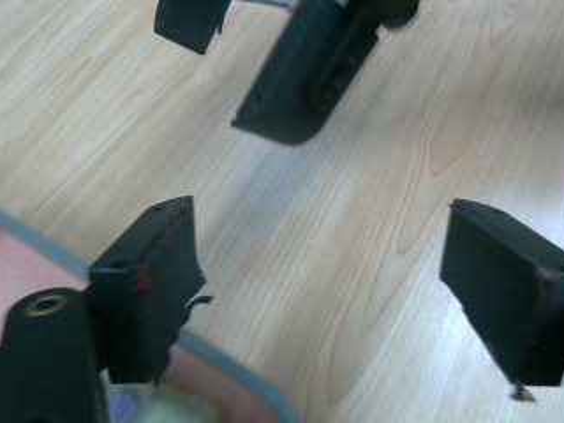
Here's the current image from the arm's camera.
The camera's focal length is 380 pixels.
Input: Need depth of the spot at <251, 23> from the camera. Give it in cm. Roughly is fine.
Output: Around 31 cm
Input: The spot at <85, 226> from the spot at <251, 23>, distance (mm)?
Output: Around 205 mm
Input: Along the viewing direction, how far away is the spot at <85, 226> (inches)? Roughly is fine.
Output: Around 10 in
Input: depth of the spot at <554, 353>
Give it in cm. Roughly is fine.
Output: Around 7 cm
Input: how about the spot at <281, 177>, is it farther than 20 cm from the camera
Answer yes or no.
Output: Yes
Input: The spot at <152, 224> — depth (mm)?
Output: Around 88 mm
